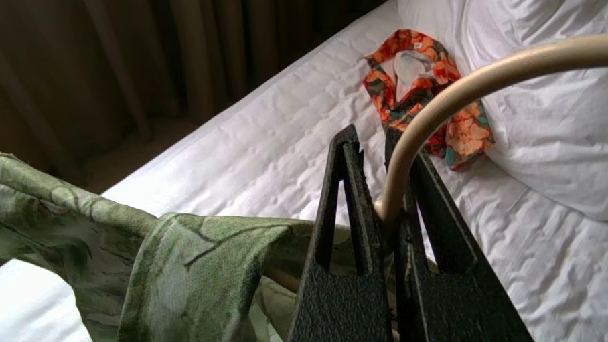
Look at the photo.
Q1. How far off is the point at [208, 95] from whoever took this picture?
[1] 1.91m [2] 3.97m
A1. 1

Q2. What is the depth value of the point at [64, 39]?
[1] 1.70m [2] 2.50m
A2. 1

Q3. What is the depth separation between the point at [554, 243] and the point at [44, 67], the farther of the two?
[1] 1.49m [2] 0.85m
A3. 2

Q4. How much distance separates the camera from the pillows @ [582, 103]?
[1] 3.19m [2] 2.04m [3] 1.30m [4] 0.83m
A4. 4

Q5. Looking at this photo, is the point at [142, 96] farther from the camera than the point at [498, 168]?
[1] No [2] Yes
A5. 2

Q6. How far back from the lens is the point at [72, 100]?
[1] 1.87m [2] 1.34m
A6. 1

